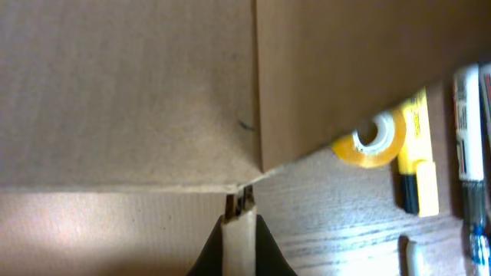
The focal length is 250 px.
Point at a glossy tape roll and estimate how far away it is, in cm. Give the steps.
Pixel: (370, 156)
Opposite edges: (346, 162), (405, 125)
Size in the image = sqrt((405 - 346)^2 + (162 - 125)^2) = 70 px
True size ≈ 5.4 cm
Depth = focal length * true size / size in the image = 250 * 5.4 / 70 = 19.3 cm
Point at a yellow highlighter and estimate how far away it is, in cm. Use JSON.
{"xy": [415, 157], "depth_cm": 19.6}
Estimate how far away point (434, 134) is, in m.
0.213
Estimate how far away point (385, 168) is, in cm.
20.8
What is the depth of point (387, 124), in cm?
19.2
